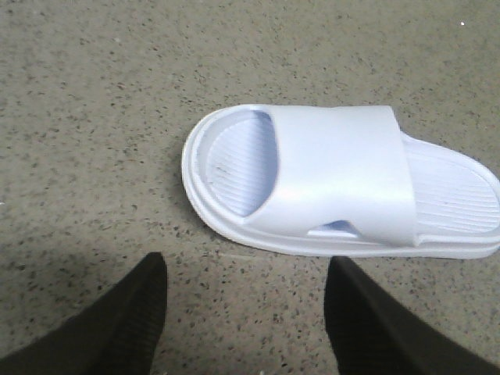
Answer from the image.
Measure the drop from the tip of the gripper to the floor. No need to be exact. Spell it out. Ninety-seven millimetres
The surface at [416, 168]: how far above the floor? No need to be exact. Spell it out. Thirty-six millimetres
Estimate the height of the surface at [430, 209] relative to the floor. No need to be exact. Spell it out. Thirty-three millimetres
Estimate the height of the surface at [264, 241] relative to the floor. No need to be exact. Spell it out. Fifteen millimetres
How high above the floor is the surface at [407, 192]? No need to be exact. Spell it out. Fifty-seven millimetres
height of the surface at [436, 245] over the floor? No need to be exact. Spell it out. Twenty-five millimetres
